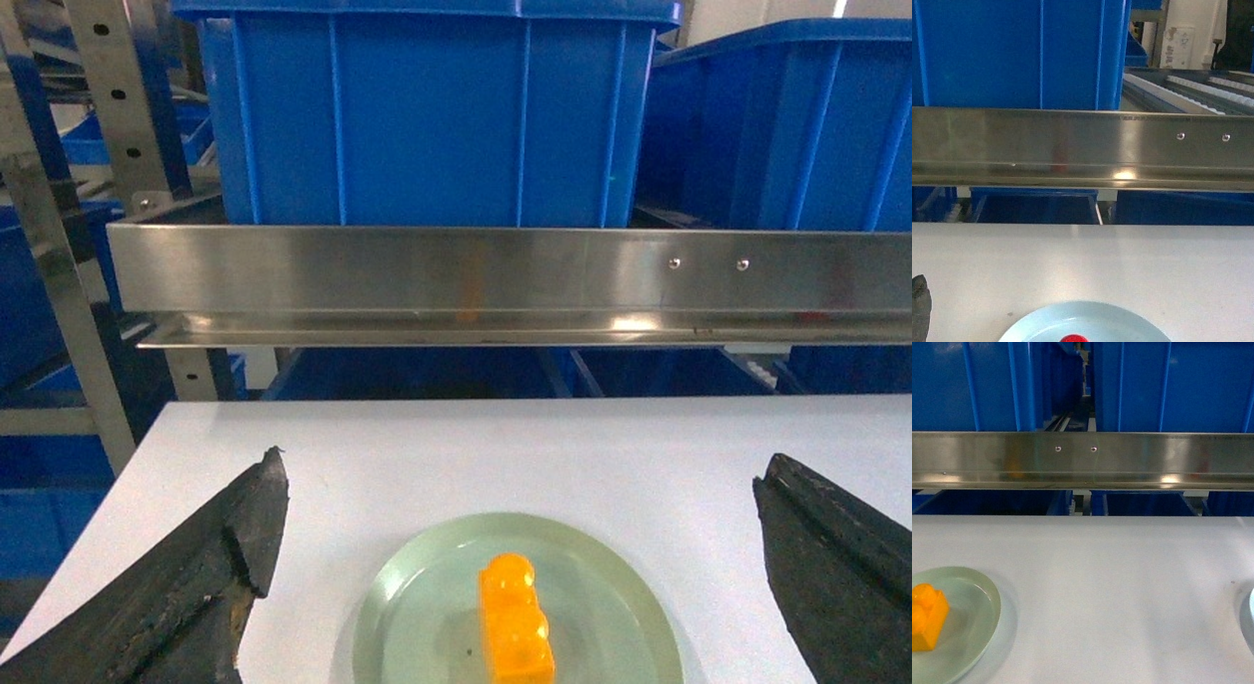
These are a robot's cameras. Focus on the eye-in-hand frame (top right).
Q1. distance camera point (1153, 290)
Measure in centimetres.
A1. 46.8 cm

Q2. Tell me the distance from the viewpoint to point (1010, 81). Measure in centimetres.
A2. 46.4 cm

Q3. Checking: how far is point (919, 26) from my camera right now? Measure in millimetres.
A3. 435 mm

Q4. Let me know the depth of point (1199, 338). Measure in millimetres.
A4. 404 mm

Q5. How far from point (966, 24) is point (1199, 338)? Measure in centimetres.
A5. 41.5 cm

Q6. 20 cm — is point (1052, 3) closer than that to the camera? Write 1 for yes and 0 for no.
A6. 0

